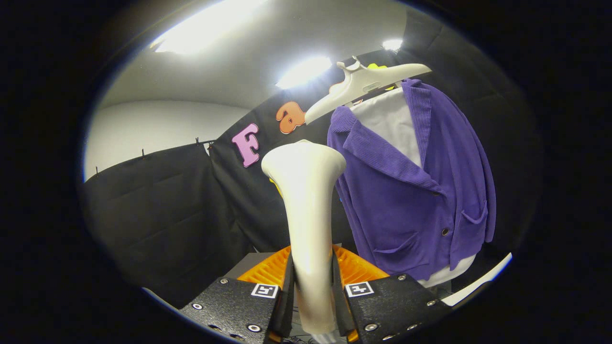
Give me the range from the camera to the spot at pixel column 416, row 116. (Unit: cm) Answer in a sentence.
Answer: The spot at pixel column 416, row 116 sits about 23.5 cm away.
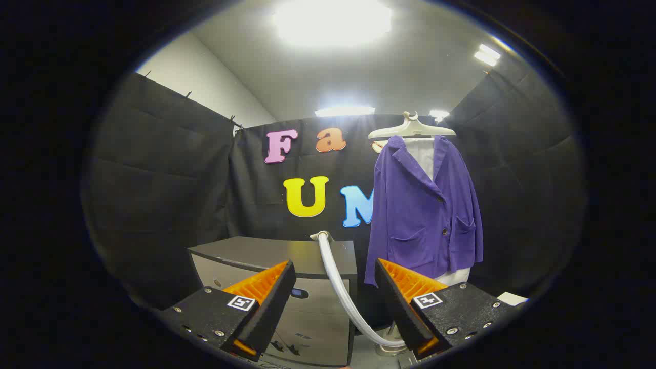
Give me the range from the camera to the spot at pixel column 353, row 159. (Unit: cm) Answer in a sentence.
Answer: The spot at pixel column 353, row 159 sits about 112.2 cm away.
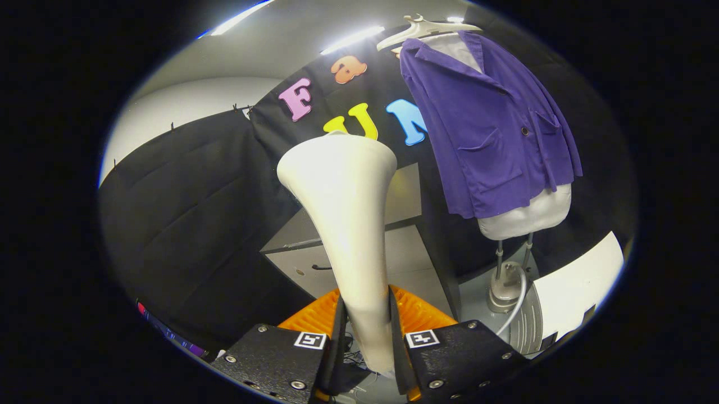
Give me the range from the camera to the purple jacket near column 488, row 128. (Unit: cm) Answer in a sentence.
Answer: The purple jacket near column 488, row 128 sits about 29.9 cm away.
